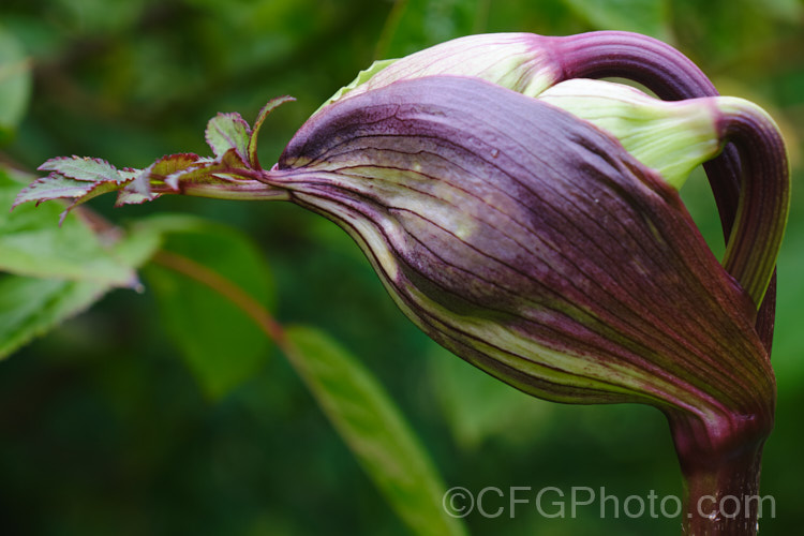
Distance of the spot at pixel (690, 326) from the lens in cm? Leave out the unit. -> 19.9
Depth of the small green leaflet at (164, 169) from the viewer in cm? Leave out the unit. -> 20.2
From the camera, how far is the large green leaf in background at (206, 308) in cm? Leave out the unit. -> 36.2
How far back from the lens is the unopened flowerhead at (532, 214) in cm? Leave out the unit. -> 19.1
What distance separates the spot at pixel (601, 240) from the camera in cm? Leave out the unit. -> 19.3
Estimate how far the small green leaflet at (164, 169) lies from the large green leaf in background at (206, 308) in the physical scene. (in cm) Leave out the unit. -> 16.3
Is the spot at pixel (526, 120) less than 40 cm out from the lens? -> yes
